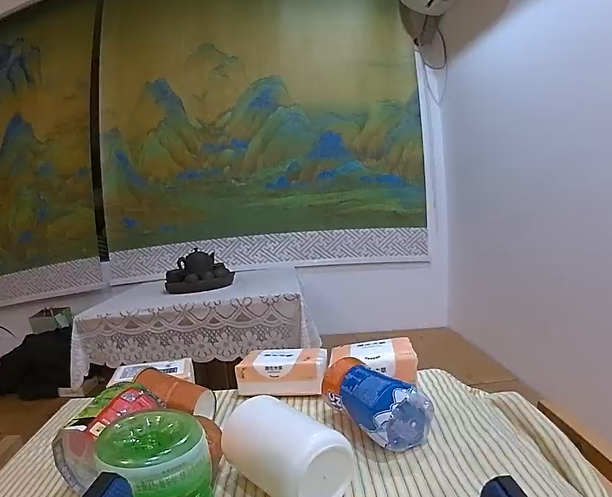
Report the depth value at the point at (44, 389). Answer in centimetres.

128.8 centimetres

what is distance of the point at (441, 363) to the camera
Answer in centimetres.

147.4 centimetres

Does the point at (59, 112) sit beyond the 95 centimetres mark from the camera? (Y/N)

Y

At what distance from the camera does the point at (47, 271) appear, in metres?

1.793 metres

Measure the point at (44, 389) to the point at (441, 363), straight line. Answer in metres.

1.498 metres

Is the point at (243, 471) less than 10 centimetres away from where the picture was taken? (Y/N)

N

